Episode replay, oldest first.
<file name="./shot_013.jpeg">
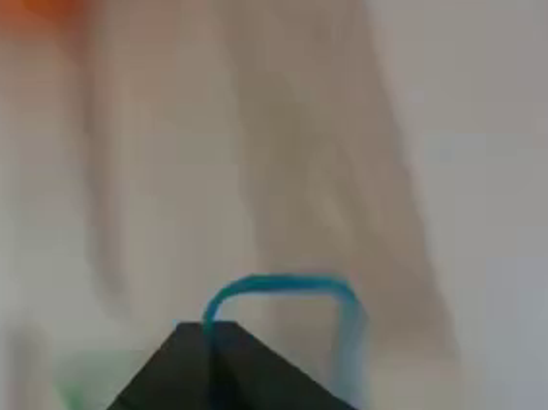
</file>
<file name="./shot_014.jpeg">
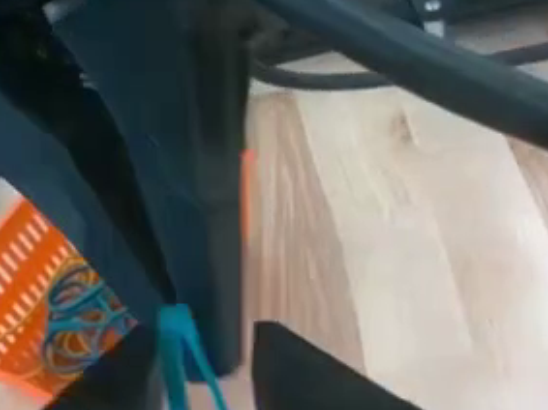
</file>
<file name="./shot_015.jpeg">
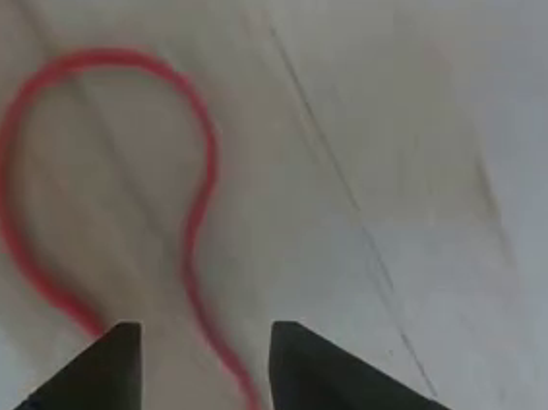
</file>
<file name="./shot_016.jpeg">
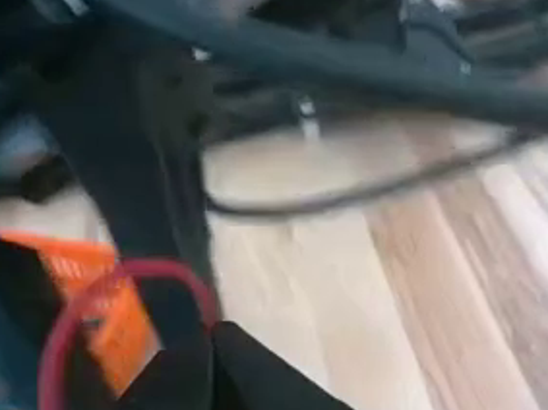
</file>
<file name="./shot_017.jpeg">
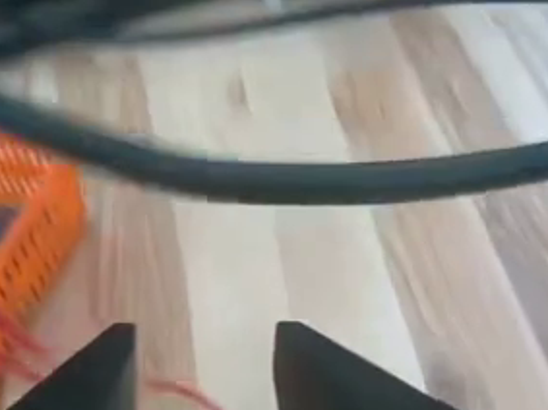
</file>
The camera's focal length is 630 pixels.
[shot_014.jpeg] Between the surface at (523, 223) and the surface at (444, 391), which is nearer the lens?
surface at (444, 391)
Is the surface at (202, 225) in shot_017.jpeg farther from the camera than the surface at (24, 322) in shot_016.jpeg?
yes
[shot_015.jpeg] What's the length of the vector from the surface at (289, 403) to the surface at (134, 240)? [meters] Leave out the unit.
0.038
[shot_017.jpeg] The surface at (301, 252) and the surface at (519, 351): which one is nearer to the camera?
surface at (519, 351)
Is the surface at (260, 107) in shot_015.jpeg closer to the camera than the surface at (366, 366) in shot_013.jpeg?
yes
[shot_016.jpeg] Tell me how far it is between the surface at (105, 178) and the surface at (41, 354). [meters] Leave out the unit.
0.039
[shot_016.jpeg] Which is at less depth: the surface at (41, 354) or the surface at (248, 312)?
surface at (41, 354)
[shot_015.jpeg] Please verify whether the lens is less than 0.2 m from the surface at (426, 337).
yes
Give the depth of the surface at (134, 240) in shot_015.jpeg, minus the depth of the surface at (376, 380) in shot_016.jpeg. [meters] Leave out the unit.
-0.215
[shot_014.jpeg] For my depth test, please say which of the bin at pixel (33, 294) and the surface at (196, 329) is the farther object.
bin at pixel (33, 294)
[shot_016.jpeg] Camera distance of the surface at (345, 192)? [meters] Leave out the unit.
0.424
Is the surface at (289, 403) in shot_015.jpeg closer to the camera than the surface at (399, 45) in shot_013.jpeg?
yes
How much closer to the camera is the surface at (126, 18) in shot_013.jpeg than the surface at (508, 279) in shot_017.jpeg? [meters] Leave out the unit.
0.055
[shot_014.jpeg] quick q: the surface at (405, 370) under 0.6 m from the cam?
yes
